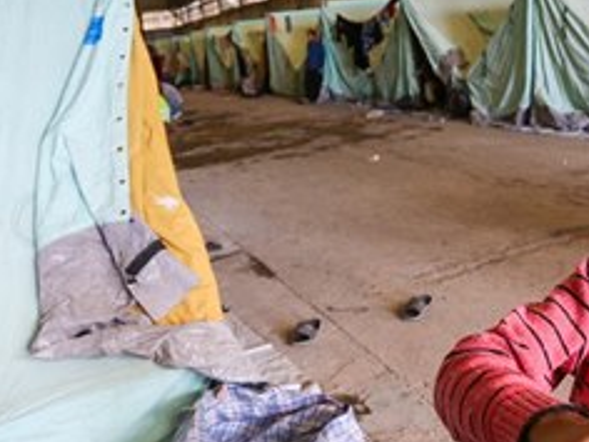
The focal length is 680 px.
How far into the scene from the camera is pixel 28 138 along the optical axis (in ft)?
7.94

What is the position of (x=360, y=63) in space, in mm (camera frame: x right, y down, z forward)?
(1272, -2860, 12682)

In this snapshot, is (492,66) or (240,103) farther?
(240,103)

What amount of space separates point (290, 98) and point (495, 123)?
7207mm

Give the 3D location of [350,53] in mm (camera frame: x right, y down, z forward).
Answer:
(1112, -3098, 12956)

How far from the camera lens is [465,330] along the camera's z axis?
10.3 ft

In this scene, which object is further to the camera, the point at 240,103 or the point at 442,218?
the point at 240,103

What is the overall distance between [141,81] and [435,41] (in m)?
8.30

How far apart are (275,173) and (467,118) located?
372cm

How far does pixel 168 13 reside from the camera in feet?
130

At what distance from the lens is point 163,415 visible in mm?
2283

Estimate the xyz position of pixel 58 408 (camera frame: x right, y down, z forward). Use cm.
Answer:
(-70, 57, 213)

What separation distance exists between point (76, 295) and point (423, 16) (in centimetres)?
908

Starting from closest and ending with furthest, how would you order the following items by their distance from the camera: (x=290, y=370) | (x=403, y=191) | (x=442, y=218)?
(x=290, y=370)
(x=442, y=218)
(x=403, y=191)

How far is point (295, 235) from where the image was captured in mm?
5173

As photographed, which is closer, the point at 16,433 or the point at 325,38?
the point at 16,433

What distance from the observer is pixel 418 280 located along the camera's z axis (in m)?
3.89

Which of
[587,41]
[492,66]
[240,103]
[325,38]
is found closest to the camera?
[587,41]

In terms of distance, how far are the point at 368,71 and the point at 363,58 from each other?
0.29 m

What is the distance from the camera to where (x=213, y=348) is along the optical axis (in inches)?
92.5

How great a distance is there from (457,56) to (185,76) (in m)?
14.1

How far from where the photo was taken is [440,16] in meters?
10.4

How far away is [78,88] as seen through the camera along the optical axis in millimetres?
2452
